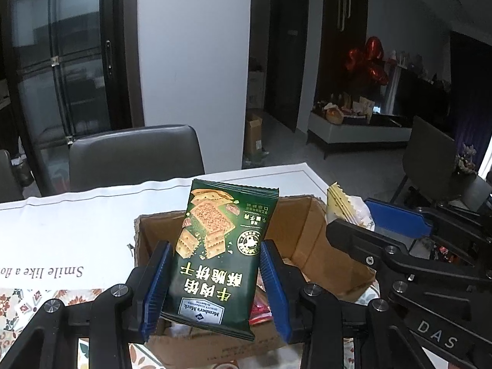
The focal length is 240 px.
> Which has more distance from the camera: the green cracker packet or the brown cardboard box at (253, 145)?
brown cardboard box
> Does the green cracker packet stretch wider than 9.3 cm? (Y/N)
N
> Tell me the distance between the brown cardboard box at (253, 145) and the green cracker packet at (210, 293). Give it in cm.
149.2
